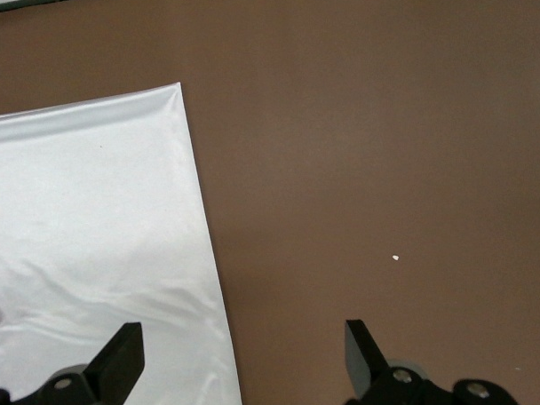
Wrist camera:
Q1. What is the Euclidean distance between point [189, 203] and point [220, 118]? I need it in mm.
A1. 150 mm.

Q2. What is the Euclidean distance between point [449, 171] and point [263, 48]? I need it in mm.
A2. 376 mm.

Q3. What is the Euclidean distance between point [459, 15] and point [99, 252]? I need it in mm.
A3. 719 mm.

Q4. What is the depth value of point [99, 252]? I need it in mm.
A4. 568 mm.

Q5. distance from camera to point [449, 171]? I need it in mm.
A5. 582 mm.

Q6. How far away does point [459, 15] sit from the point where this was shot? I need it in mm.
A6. 570 mm.

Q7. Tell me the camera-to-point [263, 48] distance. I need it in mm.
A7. 563 mm.

